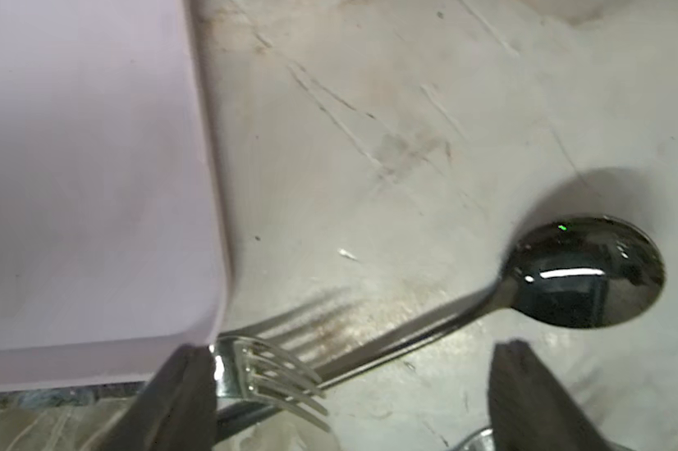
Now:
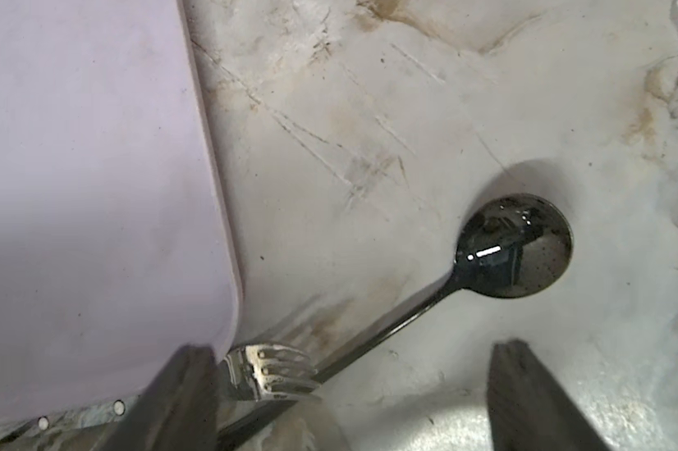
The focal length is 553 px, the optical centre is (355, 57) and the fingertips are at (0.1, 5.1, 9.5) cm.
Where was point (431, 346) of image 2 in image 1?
[459, 365]
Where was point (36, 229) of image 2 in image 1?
out of view
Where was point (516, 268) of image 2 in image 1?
[599, 304]
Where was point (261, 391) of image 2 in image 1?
[246, 389]
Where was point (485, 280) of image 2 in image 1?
[541, 305]
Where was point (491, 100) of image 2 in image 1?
[575, 86]
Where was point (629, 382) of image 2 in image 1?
out of view
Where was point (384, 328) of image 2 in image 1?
[406, 339]
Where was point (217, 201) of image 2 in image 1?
[206, 163]
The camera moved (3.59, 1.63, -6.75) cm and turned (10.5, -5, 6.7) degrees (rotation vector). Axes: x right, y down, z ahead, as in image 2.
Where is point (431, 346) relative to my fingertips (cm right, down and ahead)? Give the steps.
Match in image 1: (459, 365)
Lens distortion: small
Without the rotation = (459, 365) rotated by (-10.5, 5, -6.7) degrees = (575, 505)
Parallax in y = 505 − 346 = 159 px
Pixels from centre = 505 − 57 = 448 px
Depth = (focal length × move down − pixels from centre × move ahead) / parallax = (553 × 1.63 − 448 × (-6.75)) / 159 = (901.39 − (-3024)) / 159 = 3925.39 / 159 = 24.7 cm
Right of the camera ≈ 3.4 cm
Down from the camera ≈ 12.1 cm
Offset = (right, down, depth) − fingertips = (3.4, 12.1, 24.7) − (0.1, 5.1, 9.5) = (3.3, 7.0, 15.2) cm
Between the fingers? no
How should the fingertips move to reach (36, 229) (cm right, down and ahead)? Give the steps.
Match in image 1: out of view, so can't triangulate
Depth by eye ≈ 29.8 cm
Right of the camera ≈ -17.2 cm
Down from the camera ≈ 8.6 cm
Offset = (right, down, depth) − fingertips = (-17.2, 8.6, 29.8) − (0.1, 5.1, 9.5) = (-17.3, 3.5, 20.3) cm
Between the fingers? no
